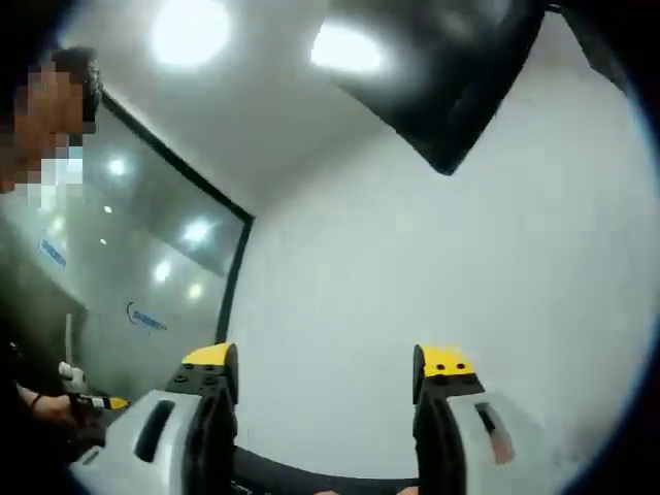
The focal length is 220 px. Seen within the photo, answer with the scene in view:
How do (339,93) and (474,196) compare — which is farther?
(339,93)

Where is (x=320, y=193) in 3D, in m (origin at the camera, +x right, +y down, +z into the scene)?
(-0.049, -0.299, 1.191)

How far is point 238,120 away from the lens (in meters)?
1.017

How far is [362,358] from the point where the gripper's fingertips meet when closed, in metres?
0.542

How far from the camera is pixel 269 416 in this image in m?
0.634

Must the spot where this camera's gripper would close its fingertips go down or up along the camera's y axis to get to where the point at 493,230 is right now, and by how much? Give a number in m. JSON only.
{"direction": "up", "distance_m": 0.105}

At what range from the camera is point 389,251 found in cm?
73.1

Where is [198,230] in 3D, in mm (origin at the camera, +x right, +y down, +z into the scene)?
(-838, -105, 1218)

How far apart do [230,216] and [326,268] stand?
3.303 ft

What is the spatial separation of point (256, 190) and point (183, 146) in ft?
2.079

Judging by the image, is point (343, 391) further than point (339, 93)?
No

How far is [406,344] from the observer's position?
1.737 feet

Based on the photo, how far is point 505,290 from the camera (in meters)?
0.426

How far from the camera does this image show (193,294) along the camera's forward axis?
1037 mm

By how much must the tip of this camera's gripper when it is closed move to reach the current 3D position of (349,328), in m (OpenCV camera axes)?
(0.054, 0.209, 0.542)

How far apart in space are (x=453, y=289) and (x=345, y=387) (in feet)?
1.399

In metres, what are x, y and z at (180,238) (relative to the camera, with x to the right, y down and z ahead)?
(-0.884, -0.049, 1.085)

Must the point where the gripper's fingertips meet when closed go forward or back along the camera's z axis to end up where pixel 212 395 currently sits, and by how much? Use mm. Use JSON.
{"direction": "back", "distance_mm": 71}

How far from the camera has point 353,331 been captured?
0.654m

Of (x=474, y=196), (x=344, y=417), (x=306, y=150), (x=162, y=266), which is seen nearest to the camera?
(x=344, y=417)

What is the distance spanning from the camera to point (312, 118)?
3.450ft

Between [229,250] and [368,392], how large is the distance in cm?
124.8

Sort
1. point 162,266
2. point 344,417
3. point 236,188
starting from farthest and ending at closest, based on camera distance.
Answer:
point 236,188 > point 162,266 > point 344,417

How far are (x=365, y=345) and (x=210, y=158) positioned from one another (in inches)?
54.76

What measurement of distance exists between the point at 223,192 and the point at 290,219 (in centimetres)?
63.8

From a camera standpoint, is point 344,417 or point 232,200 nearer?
point 344,417

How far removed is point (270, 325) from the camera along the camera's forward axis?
0.897 metres
